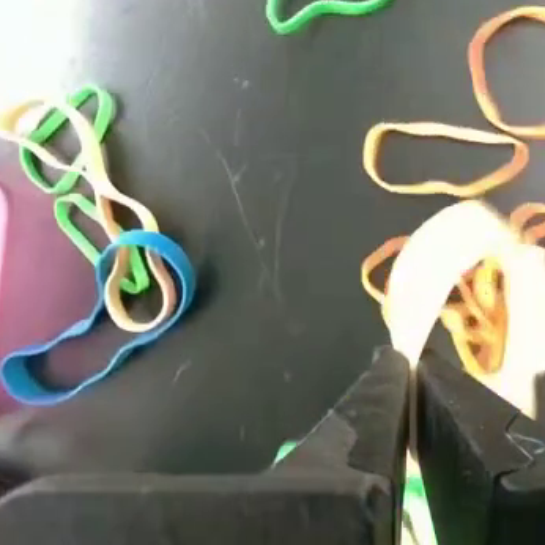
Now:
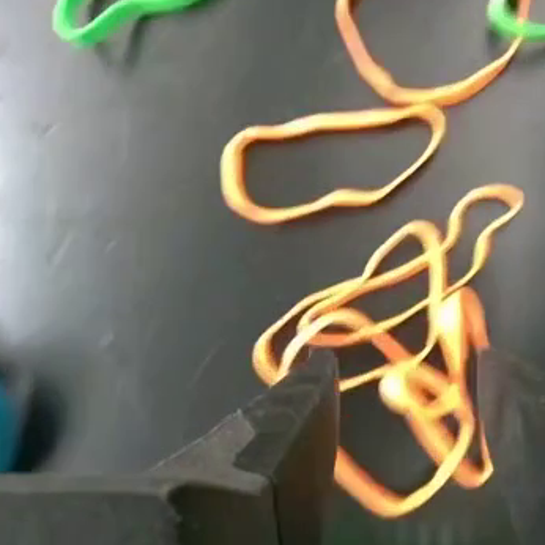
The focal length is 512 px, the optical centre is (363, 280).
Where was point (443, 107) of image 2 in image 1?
[529, 141]
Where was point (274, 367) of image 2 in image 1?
[370, 287]
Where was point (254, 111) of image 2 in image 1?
[394, 108]
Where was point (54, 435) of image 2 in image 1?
[215, 294]
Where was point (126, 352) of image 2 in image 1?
[273, 253]
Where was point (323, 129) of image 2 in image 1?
[442, 136]
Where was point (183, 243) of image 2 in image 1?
[325, 190]
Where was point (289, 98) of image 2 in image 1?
[421, 105]
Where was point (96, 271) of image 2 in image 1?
[261, 194]
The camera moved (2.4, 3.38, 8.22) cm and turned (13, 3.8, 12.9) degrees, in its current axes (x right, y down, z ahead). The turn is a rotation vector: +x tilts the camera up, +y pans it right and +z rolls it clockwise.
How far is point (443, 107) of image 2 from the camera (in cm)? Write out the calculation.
Match in image 1: (529, 141)
Lens distortion: small
Without the rotation = (529, 141) rotated by (-13, -3.8, -12.9) degrees = (466, 233)
Parallax in y = 233 - 107 = 126 px
Pixels from centre = 233 - 280 = -47 px
Depth = (focal length * move down - pixels from centre * move ahead) / parallax = (512 * 3.38 - (-47) * 8.22) / 126 = (1730.56 - (-386.34)) / 126 = 2116.9 / 126 = 16.8 cm
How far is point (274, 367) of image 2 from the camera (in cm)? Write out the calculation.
Match in image 1: (370, 287)
Lens distortion: small
Without the rotation = (370, 287) rotated by (-13, -3.8, -12.9) degrees = (351, 407)
Parallax in x = 351 - 274 = 77 px
Pixels from centre = 351 - 363 = -12 px
Depth = (focal length * move right - pixels from centre * move ahead) / parallax = (512 * 2.4 - (-12) * 8.22) / 77 = (1228.8 - (-98.64)) / 77 = 1327.44 / 77 = 17.2 cm
